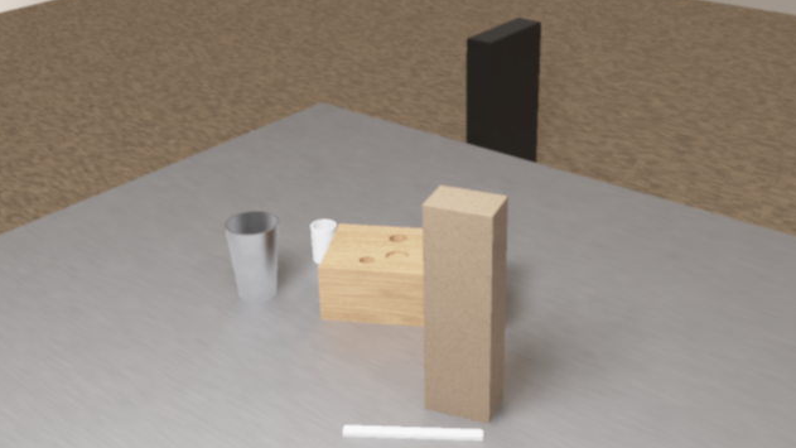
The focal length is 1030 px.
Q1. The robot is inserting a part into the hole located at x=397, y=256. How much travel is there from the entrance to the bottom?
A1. 0.005 metres

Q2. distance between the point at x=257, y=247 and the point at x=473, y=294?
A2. 0.349 metres

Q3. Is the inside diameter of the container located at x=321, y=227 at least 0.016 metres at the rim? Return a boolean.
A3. true

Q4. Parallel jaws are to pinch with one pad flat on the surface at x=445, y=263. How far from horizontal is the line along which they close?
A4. 0 deg

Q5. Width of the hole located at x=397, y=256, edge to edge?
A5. 0.029 metres

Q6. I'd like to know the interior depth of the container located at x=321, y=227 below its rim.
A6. 0.042 metres

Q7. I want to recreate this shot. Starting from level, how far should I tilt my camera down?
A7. 27 deg

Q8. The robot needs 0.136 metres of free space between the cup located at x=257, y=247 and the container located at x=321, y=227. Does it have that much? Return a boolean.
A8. false

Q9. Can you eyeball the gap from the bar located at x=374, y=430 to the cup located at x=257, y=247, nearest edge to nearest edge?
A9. 0.276 metres

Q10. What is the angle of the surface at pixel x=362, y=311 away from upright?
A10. 0 deg

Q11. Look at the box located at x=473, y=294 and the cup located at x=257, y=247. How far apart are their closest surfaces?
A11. 0.269 metres

